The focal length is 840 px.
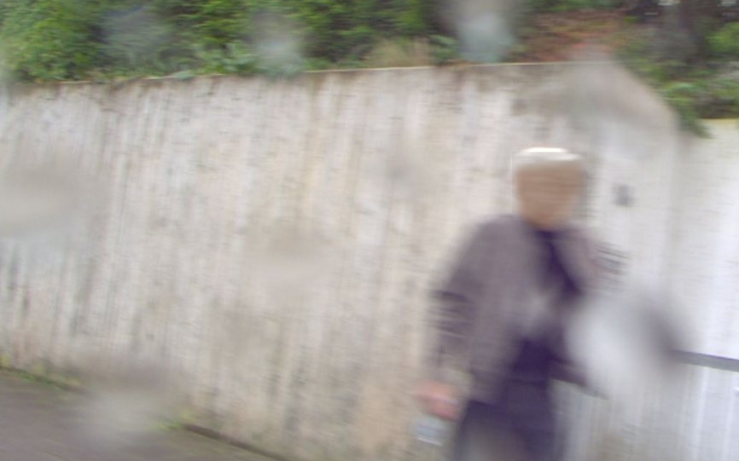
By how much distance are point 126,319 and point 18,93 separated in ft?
10.1

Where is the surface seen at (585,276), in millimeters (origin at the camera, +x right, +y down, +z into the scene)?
(783, 159, 2985)

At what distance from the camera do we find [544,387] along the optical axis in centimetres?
293

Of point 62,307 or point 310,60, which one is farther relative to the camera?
point 62,307

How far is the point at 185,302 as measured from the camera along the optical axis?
706cm

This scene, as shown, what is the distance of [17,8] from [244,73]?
5310 millimetres

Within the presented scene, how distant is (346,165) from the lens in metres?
6.08

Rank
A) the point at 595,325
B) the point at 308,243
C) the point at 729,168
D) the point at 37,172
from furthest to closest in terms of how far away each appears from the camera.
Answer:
the point at 37,172
the point at 308,243
the point at 729,168
the point at 595,325

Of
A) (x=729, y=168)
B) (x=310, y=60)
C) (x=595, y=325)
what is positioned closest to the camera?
(x=595, y=325)

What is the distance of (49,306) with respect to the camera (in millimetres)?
8447

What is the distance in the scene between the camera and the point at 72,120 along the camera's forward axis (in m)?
8.64

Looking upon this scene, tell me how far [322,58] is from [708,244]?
3.35 metres

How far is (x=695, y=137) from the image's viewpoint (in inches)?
221

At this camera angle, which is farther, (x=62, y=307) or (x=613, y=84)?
(x=62, y=307)

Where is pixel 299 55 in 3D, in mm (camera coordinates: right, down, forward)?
(-511, -1323, 7049)

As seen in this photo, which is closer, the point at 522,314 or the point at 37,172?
the point at 522,314

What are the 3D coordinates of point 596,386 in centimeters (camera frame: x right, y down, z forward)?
(78, 52, 280)

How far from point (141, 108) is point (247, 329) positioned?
2.39m

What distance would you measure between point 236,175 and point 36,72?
3439mm

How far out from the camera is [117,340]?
7633 mm

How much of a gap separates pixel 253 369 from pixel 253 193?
4.16 feet

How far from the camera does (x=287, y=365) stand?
244 inches

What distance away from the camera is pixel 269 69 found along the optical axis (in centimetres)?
679
